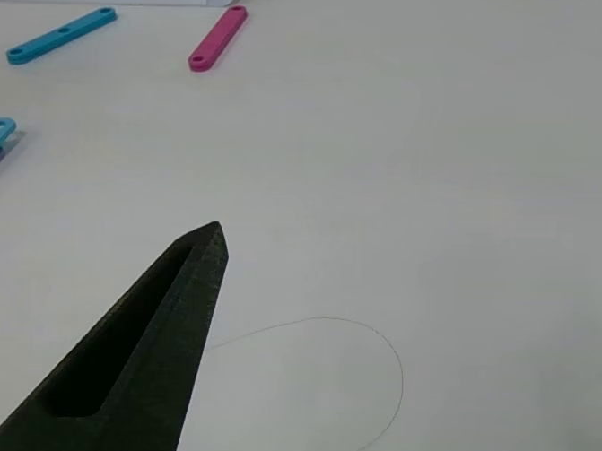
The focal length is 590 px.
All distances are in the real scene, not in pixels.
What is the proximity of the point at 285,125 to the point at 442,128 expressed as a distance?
114 millimetres

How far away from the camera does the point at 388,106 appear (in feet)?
1.468

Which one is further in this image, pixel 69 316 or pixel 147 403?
pixel 69 316

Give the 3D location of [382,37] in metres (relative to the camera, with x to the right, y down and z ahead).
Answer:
(0.078, -0.175, 0.549)

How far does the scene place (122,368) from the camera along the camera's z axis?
0.095m

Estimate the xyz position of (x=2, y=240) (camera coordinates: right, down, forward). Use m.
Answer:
(-0.166, 0.010, 0.364)

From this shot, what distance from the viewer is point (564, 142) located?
1.286 ft

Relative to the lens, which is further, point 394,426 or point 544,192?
point 544,192

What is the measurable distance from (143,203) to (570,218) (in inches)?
10.19

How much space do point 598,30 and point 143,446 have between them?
58.7 centimetres

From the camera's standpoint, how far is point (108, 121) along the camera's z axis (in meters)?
0.462

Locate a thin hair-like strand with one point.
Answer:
[391,347]

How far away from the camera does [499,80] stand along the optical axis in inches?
18.52

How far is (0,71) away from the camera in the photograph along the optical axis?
0.539 meters

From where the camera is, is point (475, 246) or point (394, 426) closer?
point (394, 426)

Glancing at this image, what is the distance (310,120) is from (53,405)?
1.218 ft

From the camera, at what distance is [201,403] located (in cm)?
26.1

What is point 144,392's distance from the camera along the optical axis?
0.092 m
